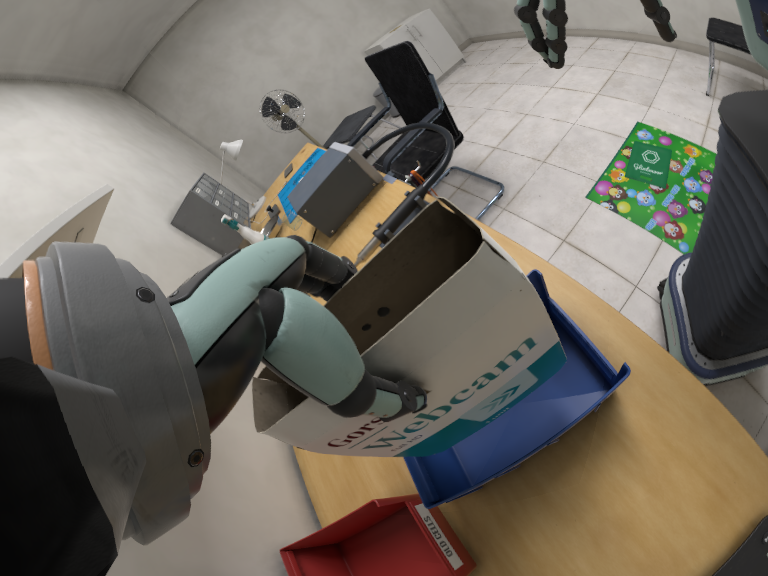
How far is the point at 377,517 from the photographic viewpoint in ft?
1.093

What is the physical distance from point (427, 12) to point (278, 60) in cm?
165.6

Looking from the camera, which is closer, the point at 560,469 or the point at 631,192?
the point at 560,469

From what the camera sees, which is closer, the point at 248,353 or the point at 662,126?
the point at 248,353

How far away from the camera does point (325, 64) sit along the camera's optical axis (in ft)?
7.854

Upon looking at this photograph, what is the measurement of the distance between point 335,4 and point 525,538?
3841 mm

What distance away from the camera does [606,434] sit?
0.242 meters

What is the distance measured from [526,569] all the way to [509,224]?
1411 mm

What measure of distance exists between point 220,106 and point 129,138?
1.486m

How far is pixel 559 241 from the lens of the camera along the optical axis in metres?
1.135

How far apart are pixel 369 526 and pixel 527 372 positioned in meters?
0.396

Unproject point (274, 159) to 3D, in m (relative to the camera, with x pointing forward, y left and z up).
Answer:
(2.766, 1.185, 1.390)

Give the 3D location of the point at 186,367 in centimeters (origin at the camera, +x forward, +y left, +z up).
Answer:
(4.2, 3.5, -1.4)

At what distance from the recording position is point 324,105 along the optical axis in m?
2.662

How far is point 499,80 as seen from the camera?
6.536ft

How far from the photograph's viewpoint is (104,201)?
0.330 metres

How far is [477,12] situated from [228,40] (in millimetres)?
2796

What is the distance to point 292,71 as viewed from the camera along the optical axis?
2304 millimetres

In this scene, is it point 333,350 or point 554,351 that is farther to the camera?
point 554,351

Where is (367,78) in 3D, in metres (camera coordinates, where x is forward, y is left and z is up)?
(2.661, 0.186, 2.358)

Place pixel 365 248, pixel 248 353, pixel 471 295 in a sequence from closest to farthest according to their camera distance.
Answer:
pixel 248 353 → pixel 471 295 → pixel 365 248

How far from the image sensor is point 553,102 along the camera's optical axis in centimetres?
148.4

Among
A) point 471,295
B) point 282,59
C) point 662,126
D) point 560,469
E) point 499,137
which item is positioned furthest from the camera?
point 282,59
